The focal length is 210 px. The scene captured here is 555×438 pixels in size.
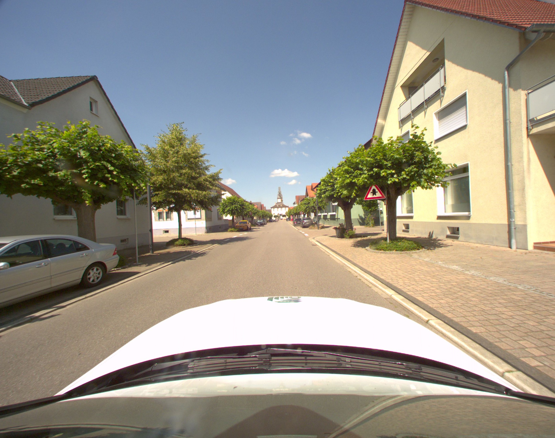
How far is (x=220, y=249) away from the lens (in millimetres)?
11679

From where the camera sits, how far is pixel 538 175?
6616 millimetres

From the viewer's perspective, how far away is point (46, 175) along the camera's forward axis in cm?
668

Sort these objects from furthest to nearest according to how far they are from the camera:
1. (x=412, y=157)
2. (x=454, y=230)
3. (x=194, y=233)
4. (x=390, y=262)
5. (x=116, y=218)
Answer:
(x=194, y=233) > (x=116, y=218) > (x=454, y=230) > (x=412, y=157) > (x=390, y=262)

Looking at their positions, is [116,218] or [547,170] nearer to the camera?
[547,170]

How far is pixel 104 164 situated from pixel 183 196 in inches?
266

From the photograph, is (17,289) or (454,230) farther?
(454,230)

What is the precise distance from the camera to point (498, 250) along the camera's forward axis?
6.75m

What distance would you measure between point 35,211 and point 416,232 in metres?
18.2

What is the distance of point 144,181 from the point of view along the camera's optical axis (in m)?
7.98

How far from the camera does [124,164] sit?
295 inches

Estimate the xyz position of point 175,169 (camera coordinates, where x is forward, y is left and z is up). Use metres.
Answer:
(13.02, 6.67, 2.97)

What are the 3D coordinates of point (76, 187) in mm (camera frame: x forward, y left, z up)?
(6907, 6809, 998)

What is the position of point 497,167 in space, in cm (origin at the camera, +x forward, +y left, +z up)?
(737, -767, 176)

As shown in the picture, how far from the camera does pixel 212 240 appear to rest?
1809 centimetres

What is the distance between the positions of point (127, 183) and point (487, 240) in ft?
44.9

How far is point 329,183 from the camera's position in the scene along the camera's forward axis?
13.7m

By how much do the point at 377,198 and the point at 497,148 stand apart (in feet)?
13.8

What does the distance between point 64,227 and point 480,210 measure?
704 inches

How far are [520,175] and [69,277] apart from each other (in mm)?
12997

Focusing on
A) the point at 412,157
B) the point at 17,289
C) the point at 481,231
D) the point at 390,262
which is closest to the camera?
the point at 17,289

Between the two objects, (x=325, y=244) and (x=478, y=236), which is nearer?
(x=478, y=236)

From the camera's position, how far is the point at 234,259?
26.8ft
